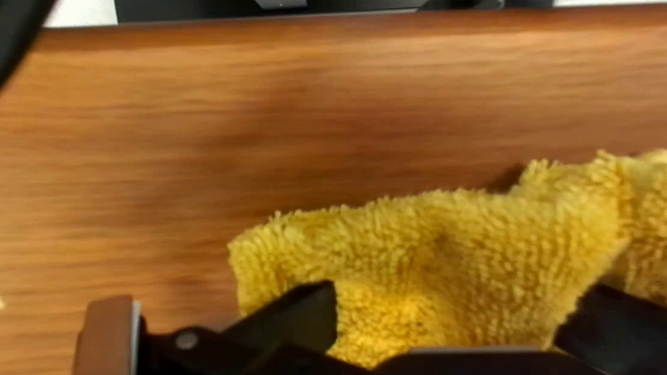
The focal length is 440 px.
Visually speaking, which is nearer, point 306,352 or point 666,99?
point 306,352

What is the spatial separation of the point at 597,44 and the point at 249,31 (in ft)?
0.293

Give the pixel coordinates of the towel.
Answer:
(442, 248)

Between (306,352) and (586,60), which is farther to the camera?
(586,60)

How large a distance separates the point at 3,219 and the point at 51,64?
4.6 cm

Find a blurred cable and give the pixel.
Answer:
[5,37]

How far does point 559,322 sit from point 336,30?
10.0 cm

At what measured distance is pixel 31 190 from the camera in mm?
124

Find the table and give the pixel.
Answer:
(322,79)

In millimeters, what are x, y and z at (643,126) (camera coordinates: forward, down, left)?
(119, -17, -85)

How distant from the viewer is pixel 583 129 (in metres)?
0.119

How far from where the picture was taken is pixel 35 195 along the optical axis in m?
0.125

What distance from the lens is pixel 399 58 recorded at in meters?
0.114

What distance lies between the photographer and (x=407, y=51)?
0.114 metres

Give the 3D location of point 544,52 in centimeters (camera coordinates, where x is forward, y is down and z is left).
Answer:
(11.4, -3.5, -5.5)

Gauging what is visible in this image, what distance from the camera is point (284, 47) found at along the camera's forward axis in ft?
0.374

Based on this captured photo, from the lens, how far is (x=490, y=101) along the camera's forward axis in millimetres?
117

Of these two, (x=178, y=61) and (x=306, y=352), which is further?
(x=178, y=61)

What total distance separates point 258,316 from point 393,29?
0.080 m

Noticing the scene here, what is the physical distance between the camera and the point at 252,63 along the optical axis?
0.115 meters
